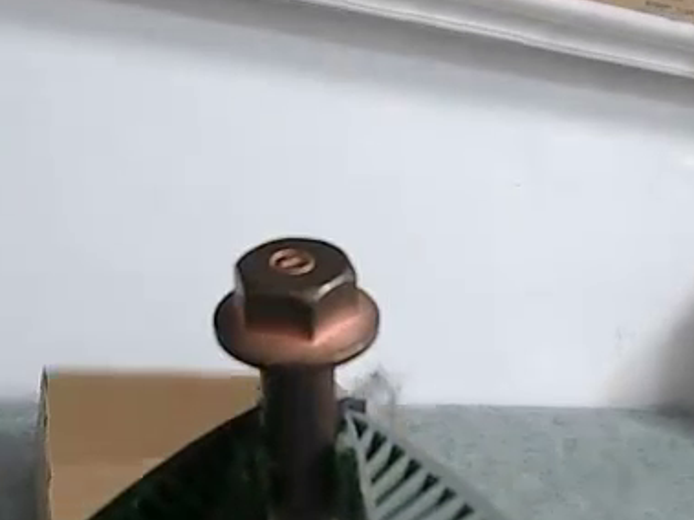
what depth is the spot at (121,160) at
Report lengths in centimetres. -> approx. 44.6 centimetres
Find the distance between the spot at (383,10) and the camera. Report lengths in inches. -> approx. 20.0 inches
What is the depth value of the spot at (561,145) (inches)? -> approx. 21.9 inches
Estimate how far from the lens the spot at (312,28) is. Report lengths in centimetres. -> approx. 46.9 centimetres
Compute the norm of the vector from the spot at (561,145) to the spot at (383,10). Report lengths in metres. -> approx. 0.149 metres
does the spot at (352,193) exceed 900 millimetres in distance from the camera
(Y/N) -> N
